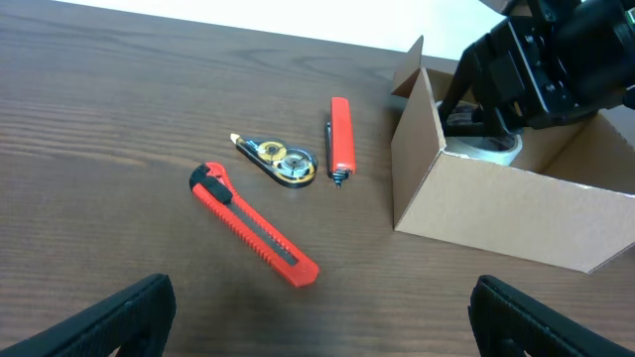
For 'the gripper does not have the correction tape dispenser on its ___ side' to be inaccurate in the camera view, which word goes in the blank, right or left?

left

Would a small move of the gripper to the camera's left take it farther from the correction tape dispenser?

no

